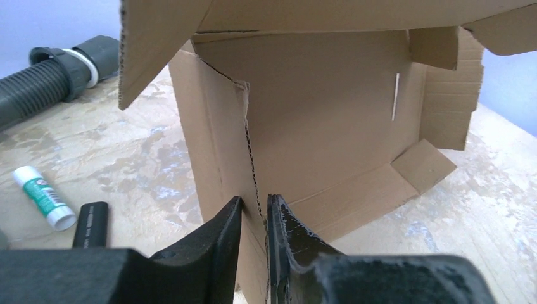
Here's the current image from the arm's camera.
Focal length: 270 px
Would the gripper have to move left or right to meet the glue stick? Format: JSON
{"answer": "left"}
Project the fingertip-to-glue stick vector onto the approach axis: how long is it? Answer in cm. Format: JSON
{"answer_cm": 4.3}
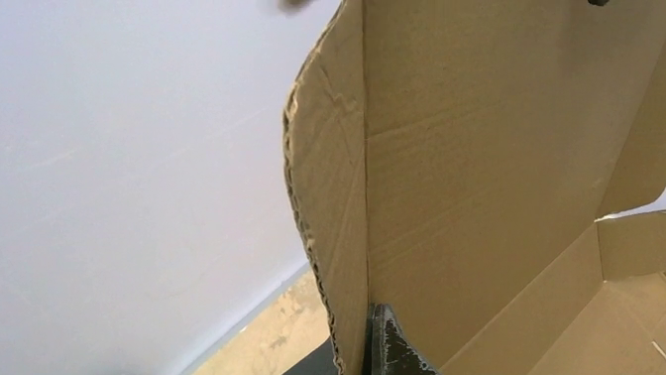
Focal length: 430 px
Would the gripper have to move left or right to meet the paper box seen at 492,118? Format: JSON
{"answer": "right"}
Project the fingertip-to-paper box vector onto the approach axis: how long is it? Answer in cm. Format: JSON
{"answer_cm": 7.0}
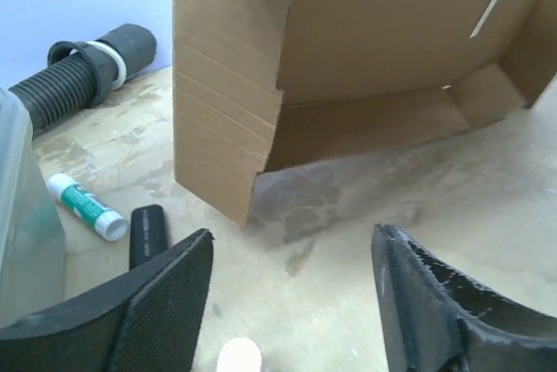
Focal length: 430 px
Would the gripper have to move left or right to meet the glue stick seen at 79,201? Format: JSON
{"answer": "left"}
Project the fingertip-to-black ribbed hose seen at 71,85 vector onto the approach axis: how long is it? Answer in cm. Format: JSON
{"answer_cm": 25.7}
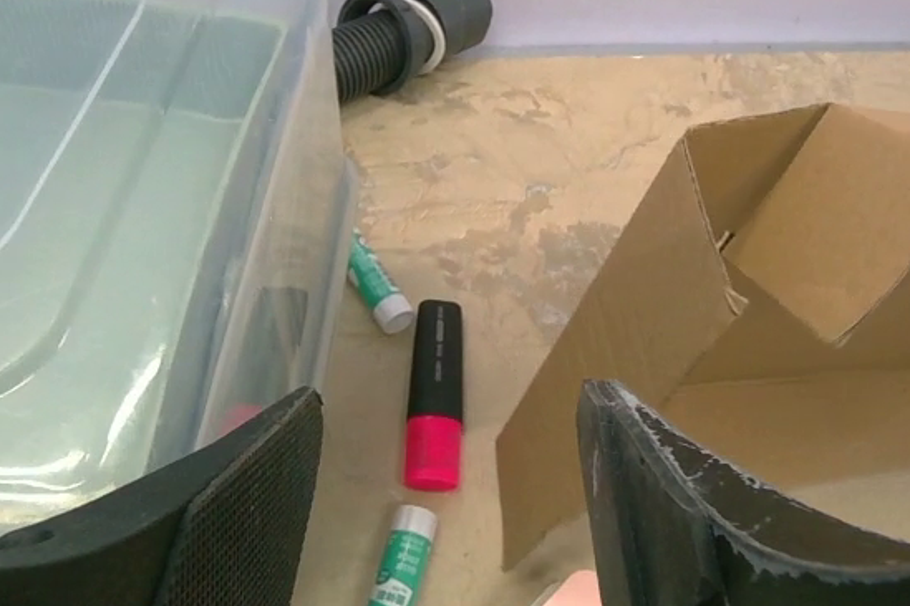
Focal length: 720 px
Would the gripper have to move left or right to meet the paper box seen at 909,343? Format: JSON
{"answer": "right"}
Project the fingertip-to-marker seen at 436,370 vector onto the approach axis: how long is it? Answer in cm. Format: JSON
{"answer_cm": 12.7}
